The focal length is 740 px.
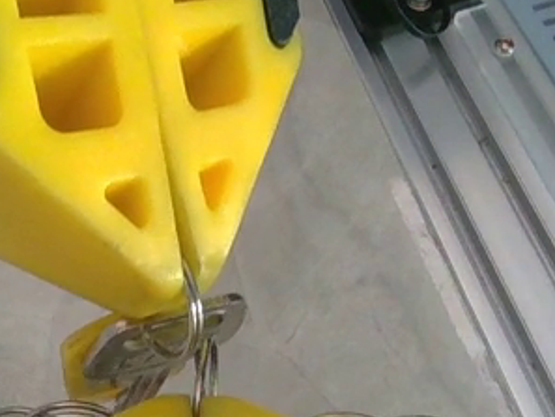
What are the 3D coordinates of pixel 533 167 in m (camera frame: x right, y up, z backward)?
(0.123, 0.020, -0.369)

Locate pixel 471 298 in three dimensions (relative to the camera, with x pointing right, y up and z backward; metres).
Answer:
(0.086, -0.040, -0.343)

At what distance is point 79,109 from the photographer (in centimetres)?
8.6

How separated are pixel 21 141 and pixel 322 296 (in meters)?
0.279

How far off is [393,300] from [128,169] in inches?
10.79

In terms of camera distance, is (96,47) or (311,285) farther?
(311,285)

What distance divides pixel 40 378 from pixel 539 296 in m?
0.228

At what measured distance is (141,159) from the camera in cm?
8.3

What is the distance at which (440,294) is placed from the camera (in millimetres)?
344

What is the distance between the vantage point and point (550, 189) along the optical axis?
1.195ft

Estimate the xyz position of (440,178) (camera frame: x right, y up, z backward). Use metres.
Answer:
(0.078, 0.015, -0.370)

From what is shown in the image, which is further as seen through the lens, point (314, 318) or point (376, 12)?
point (376, 12)

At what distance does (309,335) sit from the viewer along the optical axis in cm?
33.8

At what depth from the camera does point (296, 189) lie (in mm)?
369

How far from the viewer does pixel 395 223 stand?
359 millimetres

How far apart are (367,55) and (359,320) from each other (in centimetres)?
14.8

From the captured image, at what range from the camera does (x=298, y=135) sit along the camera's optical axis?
38.2 centimetres

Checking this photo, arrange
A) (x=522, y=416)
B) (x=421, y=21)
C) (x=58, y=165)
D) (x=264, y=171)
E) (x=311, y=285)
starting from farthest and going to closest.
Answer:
(x=421, y=21)
(x=264, y=171)
(x=311, y=285)
(x=522, y=416)
(x=58, y=165)

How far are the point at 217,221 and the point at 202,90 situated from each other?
0.019 metres

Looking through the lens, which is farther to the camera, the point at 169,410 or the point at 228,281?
the point at 228,281

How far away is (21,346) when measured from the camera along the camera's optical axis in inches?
13.36

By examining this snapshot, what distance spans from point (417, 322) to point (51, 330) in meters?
0.169

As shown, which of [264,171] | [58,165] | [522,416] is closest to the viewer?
[58,165]
